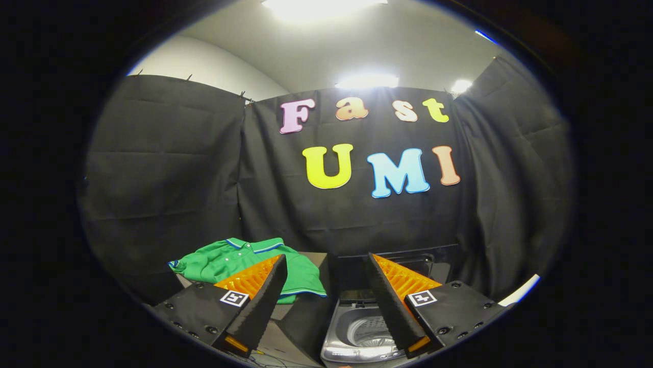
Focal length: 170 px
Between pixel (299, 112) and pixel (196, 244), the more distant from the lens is pixel (299, 112).
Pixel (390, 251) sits 908 mm from the camera.
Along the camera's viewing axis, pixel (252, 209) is 1003 mm out.
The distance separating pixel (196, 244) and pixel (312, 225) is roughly 732 mm.
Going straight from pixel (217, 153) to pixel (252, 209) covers 490 mm.
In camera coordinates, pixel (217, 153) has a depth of 865 mm.
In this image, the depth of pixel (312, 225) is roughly 1012 mm.
